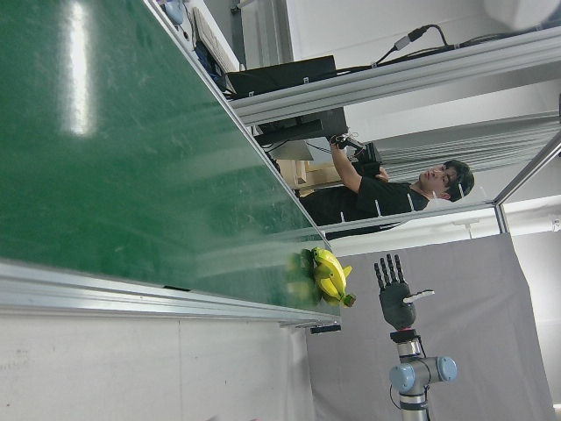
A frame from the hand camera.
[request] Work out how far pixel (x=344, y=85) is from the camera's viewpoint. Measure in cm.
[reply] about 75.2 cm
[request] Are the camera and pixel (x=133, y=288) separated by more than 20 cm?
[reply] yes
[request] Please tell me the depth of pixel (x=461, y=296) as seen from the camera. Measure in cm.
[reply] about 169.4 cm
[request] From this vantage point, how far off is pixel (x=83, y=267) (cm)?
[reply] about 23.5 cm
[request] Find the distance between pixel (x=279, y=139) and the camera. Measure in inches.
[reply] about 56.2 in
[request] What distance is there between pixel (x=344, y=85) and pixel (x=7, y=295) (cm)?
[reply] about 67.4 cm
